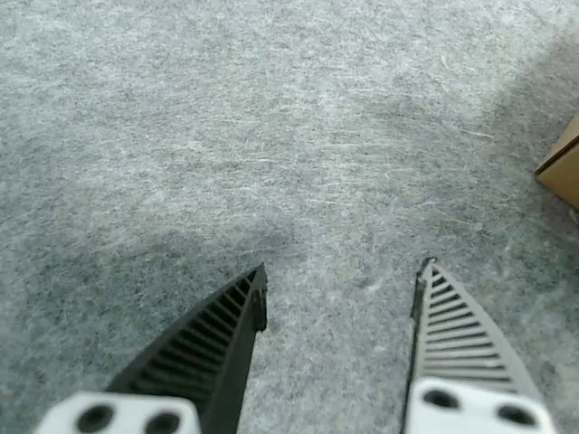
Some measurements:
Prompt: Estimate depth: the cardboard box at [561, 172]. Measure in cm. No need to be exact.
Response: Somewhere near 21 cm.

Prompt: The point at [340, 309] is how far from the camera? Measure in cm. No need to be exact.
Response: It's 18 cm away.

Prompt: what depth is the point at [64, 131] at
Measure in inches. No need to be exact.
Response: Roughly 8 in from the viewpoint.

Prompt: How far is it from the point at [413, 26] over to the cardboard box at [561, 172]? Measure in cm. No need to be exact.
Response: Somewhere around 13 cm.

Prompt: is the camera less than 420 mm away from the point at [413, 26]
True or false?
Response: true

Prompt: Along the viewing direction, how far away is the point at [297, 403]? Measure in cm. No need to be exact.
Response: Looks like 16 cm.

